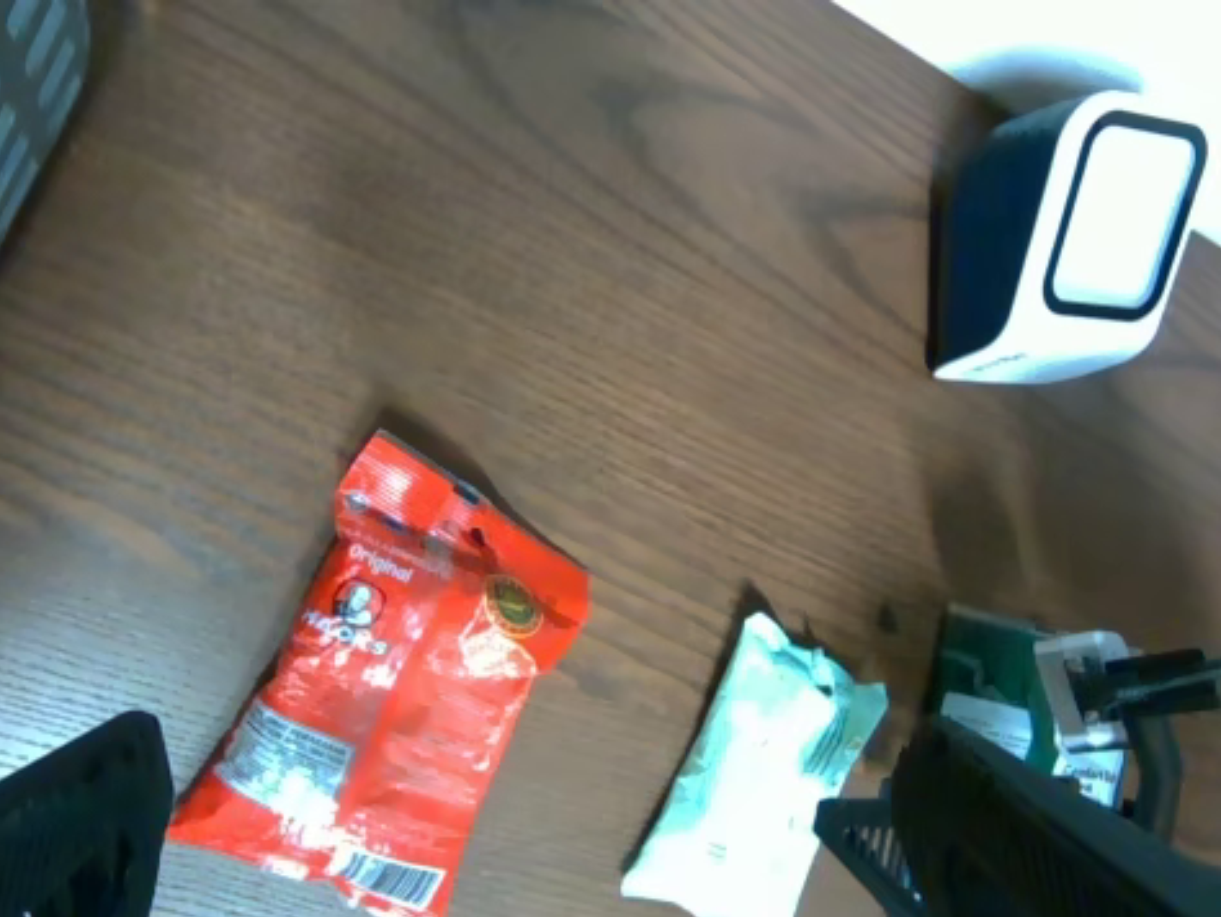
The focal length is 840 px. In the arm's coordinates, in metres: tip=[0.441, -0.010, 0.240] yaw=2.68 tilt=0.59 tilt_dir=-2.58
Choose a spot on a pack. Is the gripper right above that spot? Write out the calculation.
Pack: at (758, 784)
Spot straight below the gripper: (320, 579)
Gap right in the picture ≈ 0.200 m
Gap up in the picture ≈ -0.099 m
Picture right, in the arm's axes = (cos(yaw), sin(yaw)) = (cos(2.68), sin(2.68)) = (-0.895, 0.445)
Picture up, in the arm's axes = (-sin(yaw), cos(yaw)) = (-0.445, -0.895)
Move = gap right × picture right + gap up × picture up = 0.200 × (-0.895, 0.445) + (-0.099) × (-0.445, -0.895) = (-0.135, 0.178) m
New position = tip + move = (0.441, -0.010) + (-0.135, 0.178) = (0.306, 0.168) m
Length of the move = √((-0.135)² + 0.178²) = 0.223 m
Lined up (within 0.02 m)? 0.223 ≥ 0.02, so no
